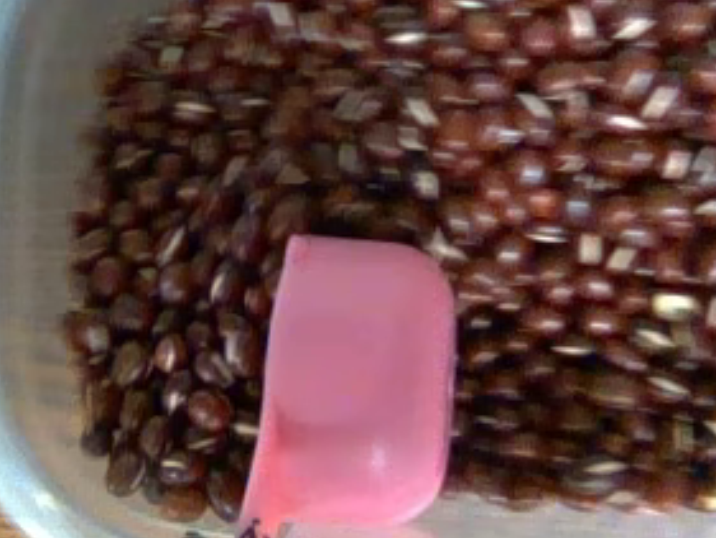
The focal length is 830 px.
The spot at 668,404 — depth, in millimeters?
Approx. 138mm
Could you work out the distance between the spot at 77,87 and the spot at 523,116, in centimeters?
Approx. 7.5cm
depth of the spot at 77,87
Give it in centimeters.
Approx. 13.7cm
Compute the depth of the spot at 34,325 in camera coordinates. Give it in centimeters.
Approx. 13.0cm
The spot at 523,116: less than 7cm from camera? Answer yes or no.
No
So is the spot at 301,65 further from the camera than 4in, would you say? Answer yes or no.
Yes
